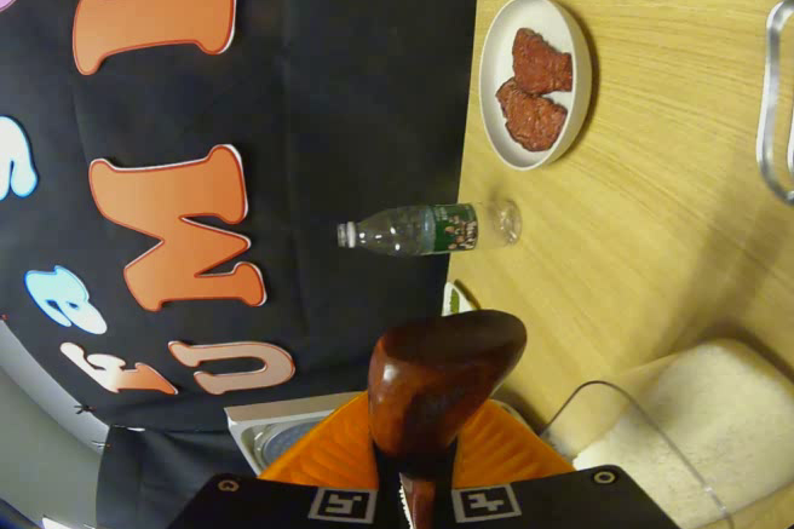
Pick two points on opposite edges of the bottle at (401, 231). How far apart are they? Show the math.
True size ≈ 20.6 cm
Edge pixels: (337, 236), (519, 222)
Size in pixels = sqrt((519 - 337)^2 + (236 - 222)^2) = 183 px
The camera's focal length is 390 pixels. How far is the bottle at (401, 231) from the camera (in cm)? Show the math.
Distance = focal length * true size / size in pixels = 390 * 20.6 / 183 = 43.9 cm
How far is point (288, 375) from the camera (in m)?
0.814
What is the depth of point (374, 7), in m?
0.499
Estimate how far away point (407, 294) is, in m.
0.773
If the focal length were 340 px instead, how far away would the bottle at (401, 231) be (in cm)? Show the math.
Distance = focal length * true size / size in pixels = 340 * 20.6 / 183 = 38.3 cm
